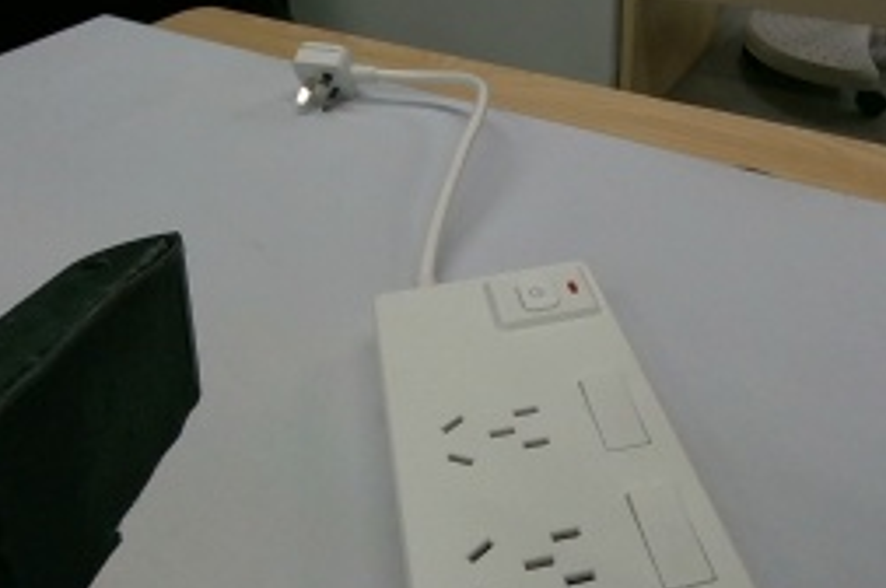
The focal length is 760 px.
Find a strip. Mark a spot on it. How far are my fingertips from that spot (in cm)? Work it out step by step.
Where the fingertips would meet: at (538, 254), depth ≈ 11.2 cm
Strip: at (562, 474), depth ≈ 21.7 cm
Forward = object depth − fingertip depth = 21.7 − 11.2 = 10.5 cm
Right of the fingertips ≈ 1.5 cm
Down from the fingertips ≈ 6.9 cm
Distance = √(forward² + right² + down²) = √(10.5² + 1.5² + 6.9²) = 12.7 cm
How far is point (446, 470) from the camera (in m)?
0.221
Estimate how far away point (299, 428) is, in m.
0.268
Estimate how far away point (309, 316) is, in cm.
31.7
